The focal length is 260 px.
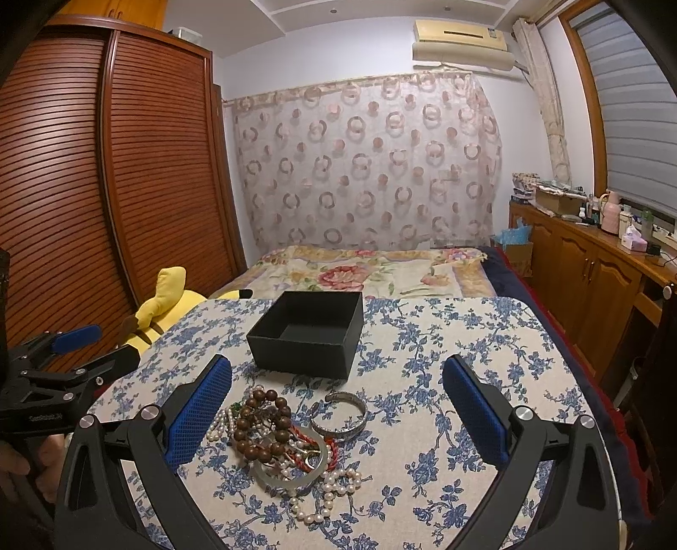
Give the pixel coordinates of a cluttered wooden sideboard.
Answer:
[593,262]

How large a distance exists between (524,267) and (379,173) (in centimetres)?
136.4

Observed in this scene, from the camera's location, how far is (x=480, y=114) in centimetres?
156.3

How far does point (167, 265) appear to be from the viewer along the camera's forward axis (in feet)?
3.131

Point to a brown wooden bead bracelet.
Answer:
(262, 423)

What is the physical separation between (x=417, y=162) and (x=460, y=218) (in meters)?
0.597

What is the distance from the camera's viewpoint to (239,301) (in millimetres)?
535

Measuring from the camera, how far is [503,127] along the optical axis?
5.165ft

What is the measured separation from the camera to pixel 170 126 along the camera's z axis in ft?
2.791

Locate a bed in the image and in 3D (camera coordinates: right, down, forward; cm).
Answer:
(360, 270), at (12.0, -7.5, 135.2)

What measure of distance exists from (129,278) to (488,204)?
7.986ft

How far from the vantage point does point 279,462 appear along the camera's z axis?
19.8 cm

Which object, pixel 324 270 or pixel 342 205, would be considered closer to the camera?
pixel 324 270

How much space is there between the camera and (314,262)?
150.3 cm

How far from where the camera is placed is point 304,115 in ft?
6.135

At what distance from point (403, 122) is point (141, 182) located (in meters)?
1.894

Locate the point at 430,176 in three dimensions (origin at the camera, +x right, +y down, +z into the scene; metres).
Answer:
(0.766, -0.893, 1.914)

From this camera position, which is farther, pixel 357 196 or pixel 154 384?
pixel 357 196

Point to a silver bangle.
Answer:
[338,416]

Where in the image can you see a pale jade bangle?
(292, 473)

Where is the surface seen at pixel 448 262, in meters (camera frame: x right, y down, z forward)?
(0.597, -0.126, 1.311)

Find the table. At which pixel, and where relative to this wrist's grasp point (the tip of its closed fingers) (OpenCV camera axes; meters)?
(465, 338), offset (0.184, 0.040, 0.210)

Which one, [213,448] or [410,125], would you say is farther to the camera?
[410,125]
